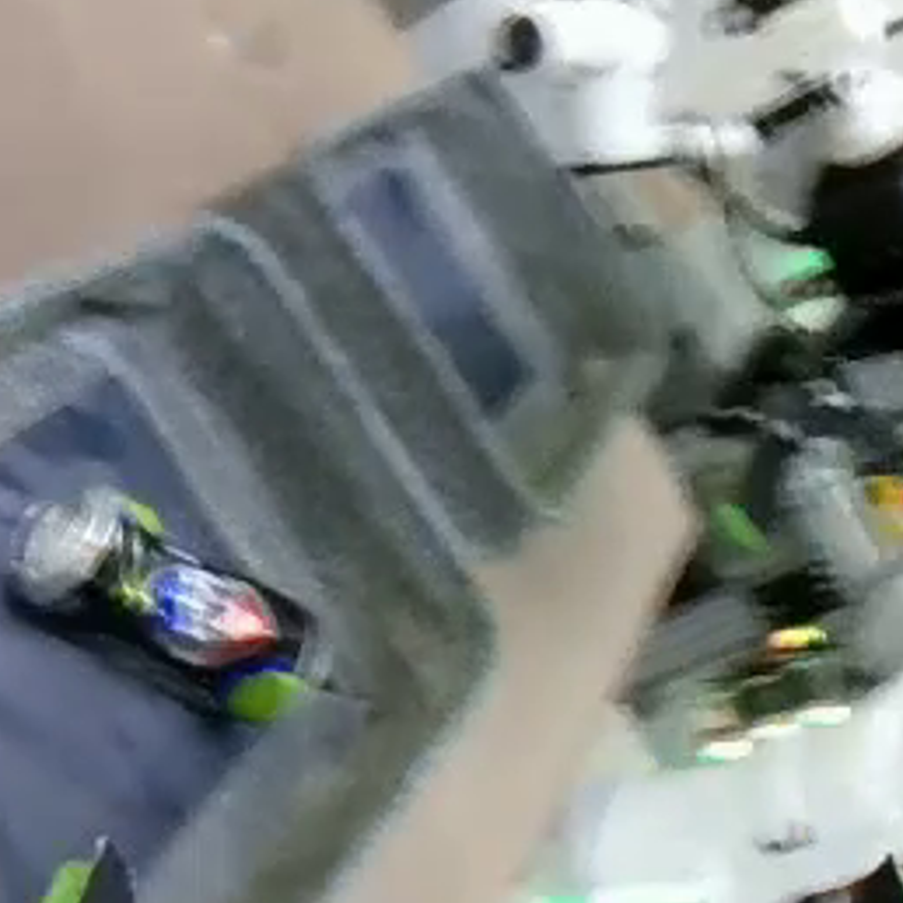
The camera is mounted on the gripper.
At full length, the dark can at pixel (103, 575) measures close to 0.13 m.
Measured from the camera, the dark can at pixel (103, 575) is 0.43 m away.
